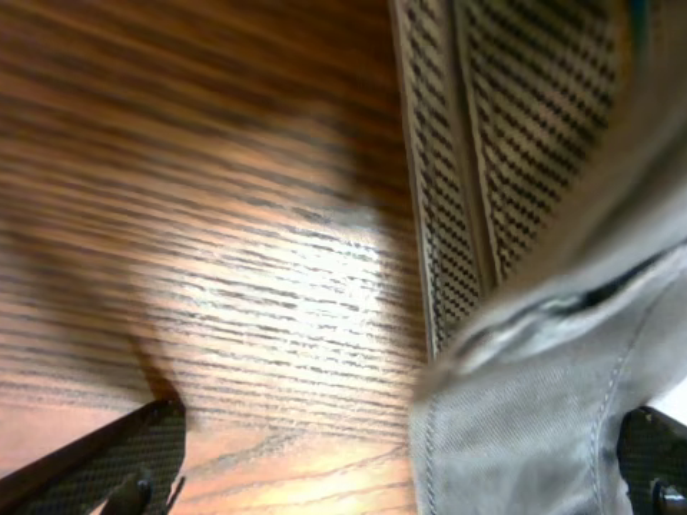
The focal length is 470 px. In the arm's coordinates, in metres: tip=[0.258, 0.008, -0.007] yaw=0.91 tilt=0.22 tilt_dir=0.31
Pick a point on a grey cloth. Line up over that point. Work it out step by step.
Grey cloth: pixel (680, 283)
Going straight down, the gripper lands at: (392, 389)
Gap right in the picture ≈ 0.057 m
Gap up in the picture ≈ 0.026 m
Picture right, in the arm's axes = (cos(yaw), sin(yaw)) = (cos(0.91), sin(0.91)) = (0.614, 0.790)
Picture up, in the arm's axes = (-sin(yaw), cos(yaw)) = (-0.790, 0.614)
Move = gap right * picture right + gap up * picture up = 0.057 * (0.614, 0.790) + 0.026 * (-0.790, 0.614) = (0.014, 0.061) m
New position = tip + move = (0.258, 0.008) + (0.014, 0.061) = (0.272, 0.069) m
Distance to move = sqrt(0.014^2 + 0.061^2) = 0.063 m
Already lined up (within 0.02 m)? 0.063 >= 0.02, so no
